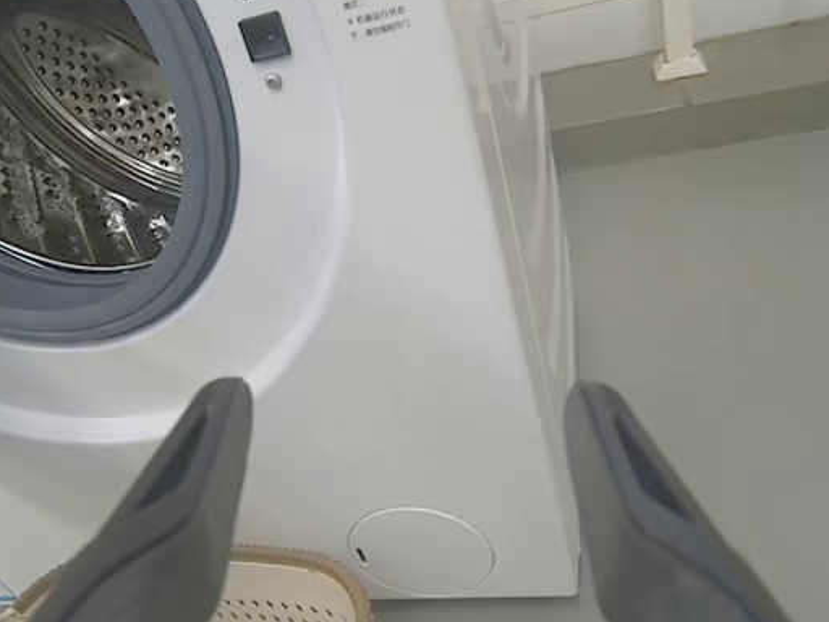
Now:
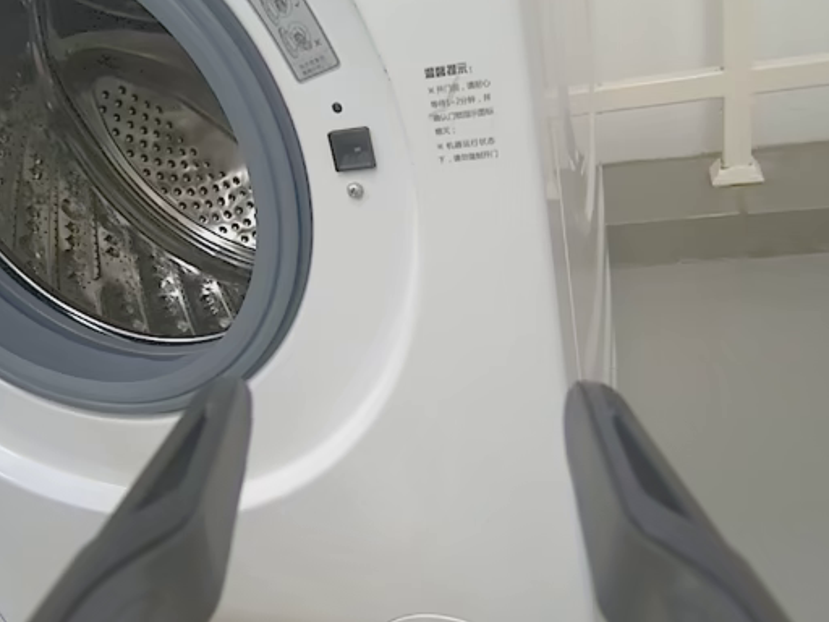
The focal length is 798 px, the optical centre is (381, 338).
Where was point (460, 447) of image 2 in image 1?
[408, 336]
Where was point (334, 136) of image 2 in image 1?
[245, 25]
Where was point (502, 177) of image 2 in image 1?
[416, 47]
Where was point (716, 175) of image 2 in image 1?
[659, 71]
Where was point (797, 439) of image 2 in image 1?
[750, 319]
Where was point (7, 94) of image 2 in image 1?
out of view
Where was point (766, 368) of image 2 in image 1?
[718, 255]
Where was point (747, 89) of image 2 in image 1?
out of view
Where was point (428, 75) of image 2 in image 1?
out of view
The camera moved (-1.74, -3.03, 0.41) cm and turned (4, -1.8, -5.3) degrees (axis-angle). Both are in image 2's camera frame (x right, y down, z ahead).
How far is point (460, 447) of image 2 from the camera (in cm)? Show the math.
Same point in image 1: (408, 336)
Lens distortion: small
Corrected for the turn = (408, 336) rotated by (-4, 1.8, 5.3) degrees = (431, 395)
Shift in y = 395 - 447 = -52 px
Pixels from centre = 395 - 338 = 57 px
Depth = (focal length * move down - pixels from centre * move ahead) / shift = (798 * (-3.03) - 57 * 0.41) / (-52) = (-2417.94 - 23.37) / (-52) = -2441.31 / (-52) = 46.9 cm
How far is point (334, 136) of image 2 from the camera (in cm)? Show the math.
Same point in image 1: (245, 25)
Lens distortion: small
Corrected for the turn = (245, 25) rotated by (-4, 1.8, 5.3) degrees = (300, 79)
Shift in y = 79 - 136 = -57 px
Pixels from centre = 79 - 338 = -259 px
Depth = (focal length * move down - pixels from centre * move ahead) / shift = (798 * (-3.03) - (-259) * 0.41) / (-57) = (-2417.94 - (-106.19)) / (-57) = -2311.75 / (-57) = 40.6 cm
